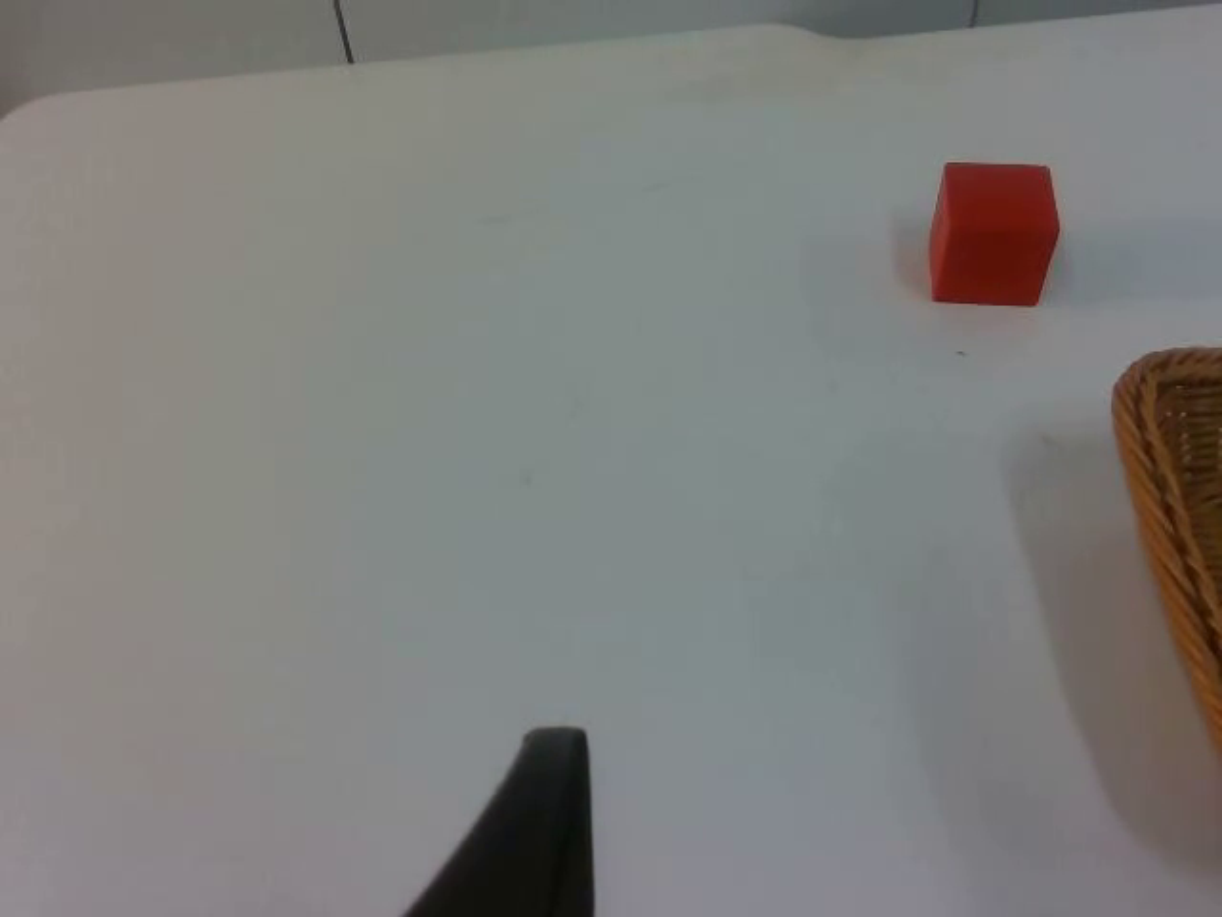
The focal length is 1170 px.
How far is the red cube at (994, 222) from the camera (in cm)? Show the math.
Actual span ≈ 6.5 cm
Opposite edges: (992, 302), (996, 165)
Span in the image = sqrt((996 - 992)^2 + (302 - 165)^2) = 137 px
Depth = focal length * actual span / span in the image = 1170 * 6.5 / 137 = 55.5 cm
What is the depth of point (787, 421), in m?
0.531
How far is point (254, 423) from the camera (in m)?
0.544
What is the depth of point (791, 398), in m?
0.541
